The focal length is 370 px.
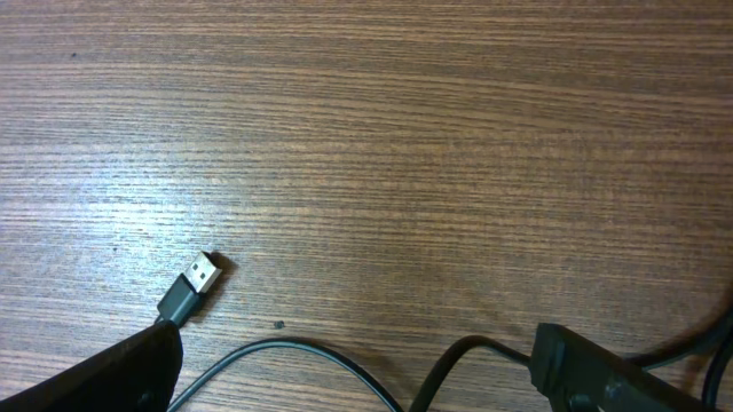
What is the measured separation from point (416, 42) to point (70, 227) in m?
0.172

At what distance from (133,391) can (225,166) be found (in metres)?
0.099

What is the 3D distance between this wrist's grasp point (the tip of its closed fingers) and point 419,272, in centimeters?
5.4

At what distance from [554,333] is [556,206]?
0.212ft

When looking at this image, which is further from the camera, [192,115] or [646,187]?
[192,115]

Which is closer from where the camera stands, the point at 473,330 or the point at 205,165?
the point at 473,330

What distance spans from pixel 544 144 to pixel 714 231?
0.216 feet

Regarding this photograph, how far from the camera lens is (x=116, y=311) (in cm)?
15.7

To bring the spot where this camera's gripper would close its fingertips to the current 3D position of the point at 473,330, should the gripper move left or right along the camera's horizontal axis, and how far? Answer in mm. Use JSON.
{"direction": "right", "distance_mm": 42}

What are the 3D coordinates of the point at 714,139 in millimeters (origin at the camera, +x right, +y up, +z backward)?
(129, 24, -135)

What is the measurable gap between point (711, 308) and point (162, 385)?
175 mm

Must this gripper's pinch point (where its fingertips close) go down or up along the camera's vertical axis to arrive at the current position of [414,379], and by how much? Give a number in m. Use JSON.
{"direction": "down", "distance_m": 0.031}

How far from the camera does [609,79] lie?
0.466 feet

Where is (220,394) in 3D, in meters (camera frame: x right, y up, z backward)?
(-0.057, -0.076, -0.148)

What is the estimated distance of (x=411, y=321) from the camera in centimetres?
14.2

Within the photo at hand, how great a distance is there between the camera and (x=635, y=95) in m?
0.140

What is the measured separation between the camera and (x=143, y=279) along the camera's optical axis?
0.157m

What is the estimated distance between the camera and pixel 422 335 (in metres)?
0.141

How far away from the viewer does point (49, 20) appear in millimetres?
177

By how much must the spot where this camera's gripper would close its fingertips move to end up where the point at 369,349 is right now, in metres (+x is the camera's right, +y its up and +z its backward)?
(0.003, -0.021, -0.048)

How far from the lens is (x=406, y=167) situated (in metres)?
0.148

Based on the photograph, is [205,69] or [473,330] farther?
[205,69]

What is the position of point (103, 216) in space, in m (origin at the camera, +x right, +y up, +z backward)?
(-0.115, -0.005, -0.163)

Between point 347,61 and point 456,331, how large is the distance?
0.117 meters

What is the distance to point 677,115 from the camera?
0.451 feet
